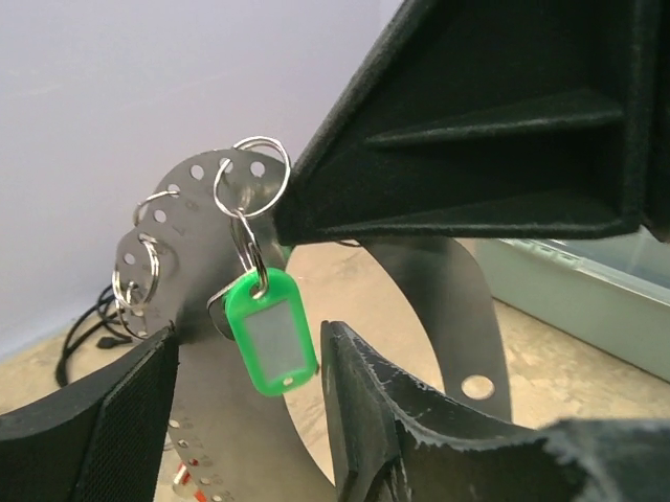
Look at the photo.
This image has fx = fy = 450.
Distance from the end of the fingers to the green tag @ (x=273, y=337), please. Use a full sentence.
The separation between the fingertips and the green tag @ (x=273, y=337) measures 2.4 cm.
